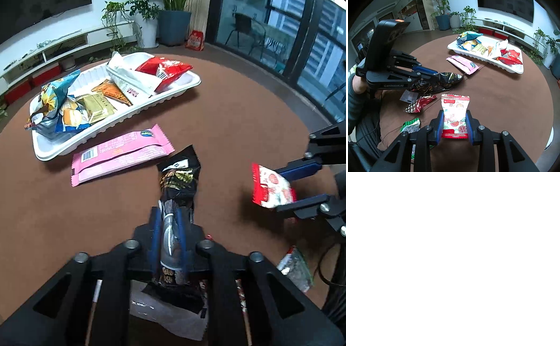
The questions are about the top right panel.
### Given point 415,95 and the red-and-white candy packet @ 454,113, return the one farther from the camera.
Farther: point 415,95

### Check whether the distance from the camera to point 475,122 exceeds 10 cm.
no

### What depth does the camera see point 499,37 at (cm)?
133.9 cm, roughly.

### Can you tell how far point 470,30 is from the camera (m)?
It's about 1.512 m away.

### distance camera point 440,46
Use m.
Somewhere near 0.339 m.

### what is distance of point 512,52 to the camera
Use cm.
I'd say 17.6 cm.

